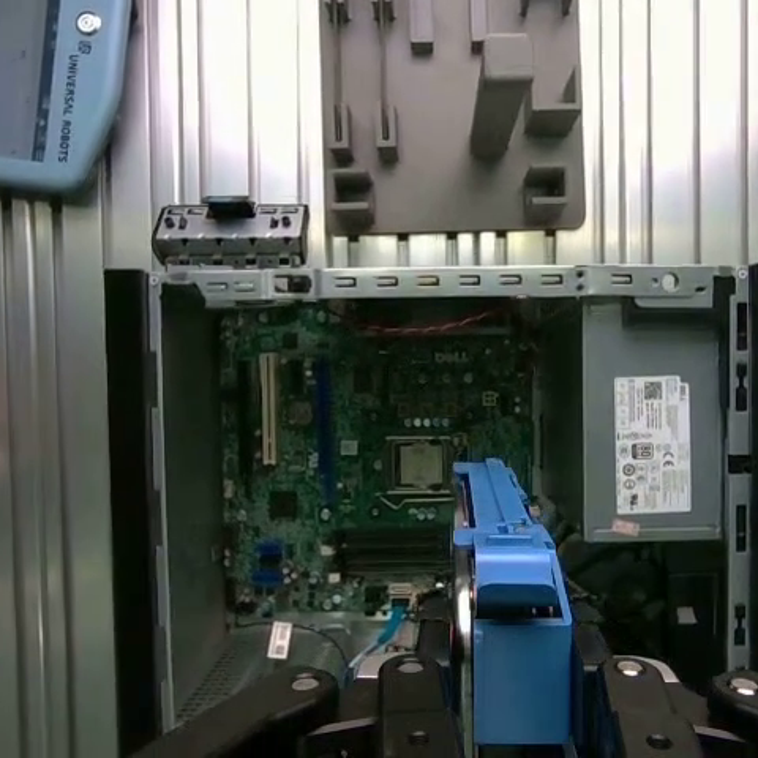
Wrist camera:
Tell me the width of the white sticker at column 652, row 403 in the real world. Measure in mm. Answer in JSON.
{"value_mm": 41}
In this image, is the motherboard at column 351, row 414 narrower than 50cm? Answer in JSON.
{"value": true}
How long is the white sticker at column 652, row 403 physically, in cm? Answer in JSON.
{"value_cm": 7.6}
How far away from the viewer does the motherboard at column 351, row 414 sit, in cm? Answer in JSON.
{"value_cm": 49.4}
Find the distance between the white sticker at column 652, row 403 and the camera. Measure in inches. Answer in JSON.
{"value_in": 13.9}
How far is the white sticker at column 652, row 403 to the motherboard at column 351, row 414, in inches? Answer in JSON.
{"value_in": 9.4}
